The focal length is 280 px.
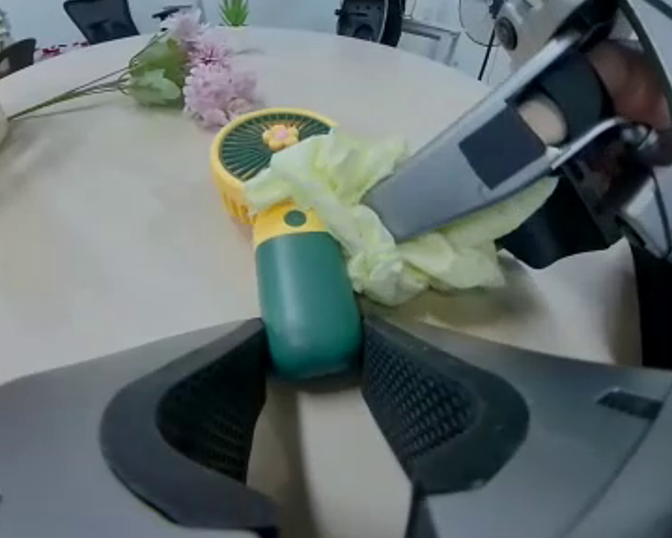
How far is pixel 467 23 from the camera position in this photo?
192.0 centimetres

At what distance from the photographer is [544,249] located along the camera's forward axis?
0.131m

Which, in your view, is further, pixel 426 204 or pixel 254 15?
pixel 254 15

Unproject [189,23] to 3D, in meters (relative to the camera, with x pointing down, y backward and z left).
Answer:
(-0.241, -0.192, 0.150)

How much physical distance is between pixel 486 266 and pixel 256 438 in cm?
11.3

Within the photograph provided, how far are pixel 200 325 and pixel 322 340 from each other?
0.190 ft

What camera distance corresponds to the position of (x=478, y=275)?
0.119m

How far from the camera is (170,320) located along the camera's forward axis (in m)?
0.119

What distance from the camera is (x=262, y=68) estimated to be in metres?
0.331

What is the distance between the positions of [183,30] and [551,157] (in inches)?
12.60

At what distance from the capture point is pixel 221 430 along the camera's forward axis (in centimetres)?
7.8

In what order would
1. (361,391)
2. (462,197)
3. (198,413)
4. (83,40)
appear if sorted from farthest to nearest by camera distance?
(83,40)
(361,391)
(462,197)
(198,413)

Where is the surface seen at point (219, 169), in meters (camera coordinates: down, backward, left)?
(-0.043, -0.115, 0.053)

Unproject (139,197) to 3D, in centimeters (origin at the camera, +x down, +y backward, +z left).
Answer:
(-4.0, -15.5, 12.8)

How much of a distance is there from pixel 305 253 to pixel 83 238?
0.136 meters

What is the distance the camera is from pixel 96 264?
124 millimetres

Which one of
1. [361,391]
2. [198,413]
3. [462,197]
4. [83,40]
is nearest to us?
[198,413]

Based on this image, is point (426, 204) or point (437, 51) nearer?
point (426, 204)

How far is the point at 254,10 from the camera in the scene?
1710 millimetres

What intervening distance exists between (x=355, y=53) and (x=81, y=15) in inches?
85.12

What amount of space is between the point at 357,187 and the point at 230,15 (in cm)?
47.5

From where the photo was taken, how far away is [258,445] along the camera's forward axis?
100mm
